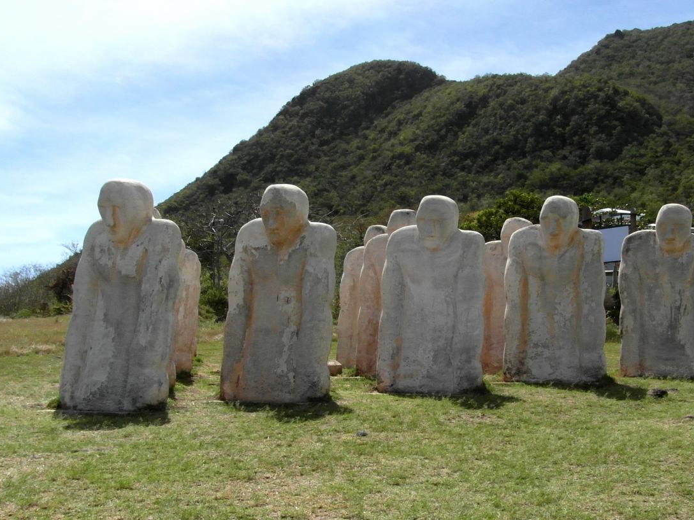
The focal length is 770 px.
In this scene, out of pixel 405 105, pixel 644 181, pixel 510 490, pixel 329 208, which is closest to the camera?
pixel 510 490

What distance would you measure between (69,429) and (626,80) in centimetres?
4646

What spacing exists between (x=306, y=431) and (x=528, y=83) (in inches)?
1570

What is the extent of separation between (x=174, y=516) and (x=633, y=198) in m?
29.5

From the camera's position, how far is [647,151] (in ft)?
119

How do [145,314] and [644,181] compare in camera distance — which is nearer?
[145,314]

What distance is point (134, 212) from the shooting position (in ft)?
27.2

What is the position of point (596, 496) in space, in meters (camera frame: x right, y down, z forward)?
(1.71, 1.63, 5.27)

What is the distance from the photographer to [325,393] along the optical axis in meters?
8.73

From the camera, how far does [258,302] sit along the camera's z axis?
8.94 metres

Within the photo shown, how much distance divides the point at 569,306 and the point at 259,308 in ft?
14.4

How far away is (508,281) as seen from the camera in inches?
426

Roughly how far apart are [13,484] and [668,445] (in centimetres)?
521

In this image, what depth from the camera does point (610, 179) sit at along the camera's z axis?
35.4m

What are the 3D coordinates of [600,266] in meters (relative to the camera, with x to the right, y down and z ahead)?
(3.48, 0.09, 10.53)

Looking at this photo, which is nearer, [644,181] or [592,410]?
[592,410]

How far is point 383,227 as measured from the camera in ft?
44.7

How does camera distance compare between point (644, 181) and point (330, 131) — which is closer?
point (644, 181)

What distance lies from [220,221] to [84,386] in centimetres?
2545

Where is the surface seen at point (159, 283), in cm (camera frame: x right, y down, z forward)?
(-199, 25, 819)

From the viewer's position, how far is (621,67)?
49.4 metres

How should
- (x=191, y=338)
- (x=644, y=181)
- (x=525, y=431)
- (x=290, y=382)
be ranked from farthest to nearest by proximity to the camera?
(x=644, y=181), (x=191, y=338), (x=290, y=382), (x=525, y=431)

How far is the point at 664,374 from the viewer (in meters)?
11.0
